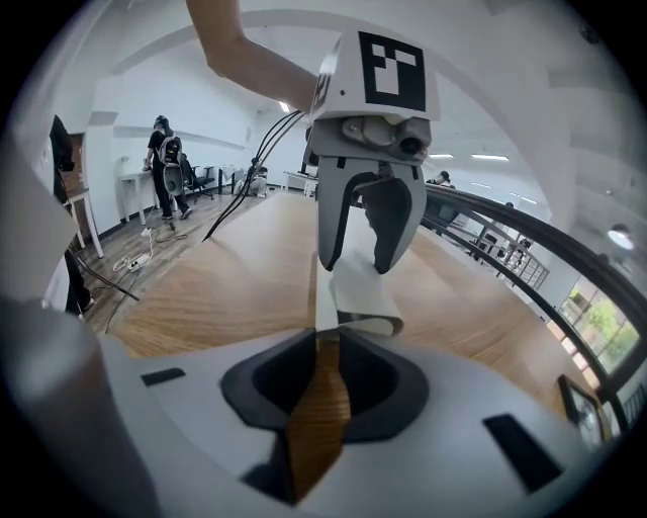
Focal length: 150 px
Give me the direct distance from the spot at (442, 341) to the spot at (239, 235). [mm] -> Roughly 314 mm.
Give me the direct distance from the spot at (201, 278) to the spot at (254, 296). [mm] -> Roughly 63 mm.
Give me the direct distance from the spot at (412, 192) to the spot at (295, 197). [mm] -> Roughly 610 mm.
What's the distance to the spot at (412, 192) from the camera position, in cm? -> 12.3 cm.
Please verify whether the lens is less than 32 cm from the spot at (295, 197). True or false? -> False.
